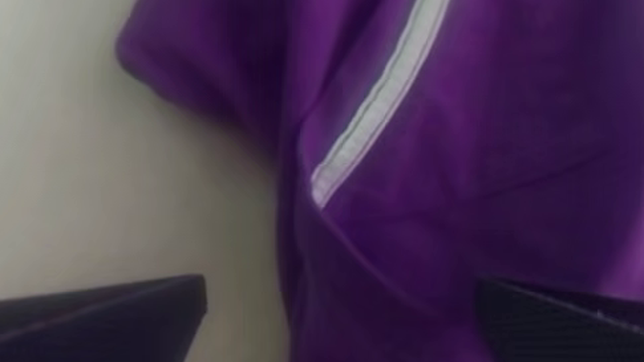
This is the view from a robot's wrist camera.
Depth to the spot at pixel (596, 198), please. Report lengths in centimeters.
It's 10.7cm away.
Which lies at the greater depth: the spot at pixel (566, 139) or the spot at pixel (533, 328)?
The spot at pixel (566, 139) is further.
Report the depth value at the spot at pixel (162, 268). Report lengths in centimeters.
The depth is 15.3cm.
